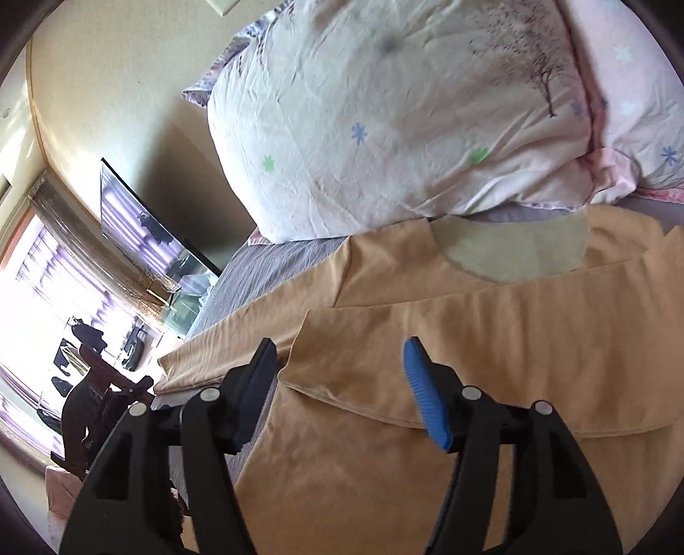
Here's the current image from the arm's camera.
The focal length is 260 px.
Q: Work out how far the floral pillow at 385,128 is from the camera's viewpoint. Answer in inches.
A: 8.4 in or so.
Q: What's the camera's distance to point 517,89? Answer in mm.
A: Maybe 144 mm.
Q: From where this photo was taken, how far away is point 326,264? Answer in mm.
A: 341 mm, roughly.
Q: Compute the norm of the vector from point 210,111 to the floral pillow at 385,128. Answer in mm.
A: About 332 mm, straight-line.
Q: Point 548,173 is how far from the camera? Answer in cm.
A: Point 548,173 sits about 17.2 cm away.
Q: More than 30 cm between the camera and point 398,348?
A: nope
